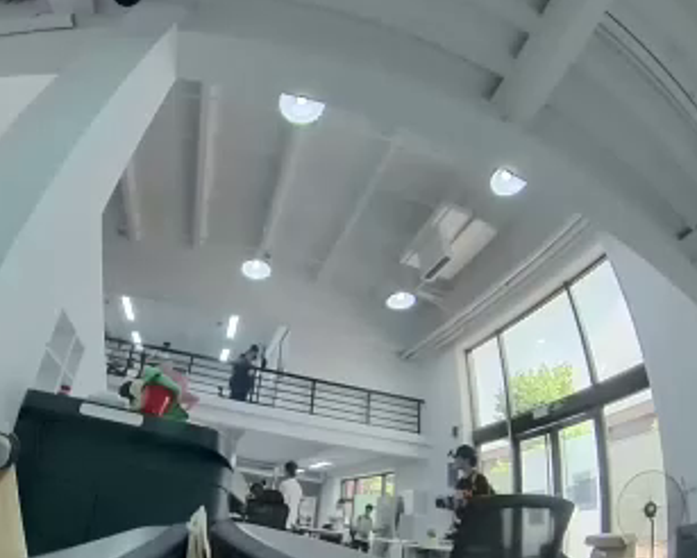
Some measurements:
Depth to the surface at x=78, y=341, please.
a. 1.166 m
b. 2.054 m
b
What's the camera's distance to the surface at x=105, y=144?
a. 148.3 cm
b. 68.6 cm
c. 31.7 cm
b
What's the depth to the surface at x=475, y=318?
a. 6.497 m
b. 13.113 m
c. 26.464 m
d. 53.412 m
a
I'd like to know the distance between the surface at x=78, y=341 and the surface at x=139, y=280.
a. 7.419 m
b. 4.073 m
b
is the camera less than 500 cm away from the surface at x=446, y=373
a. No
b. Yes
a
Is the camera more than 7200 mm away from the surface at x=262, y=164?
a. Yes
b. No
b
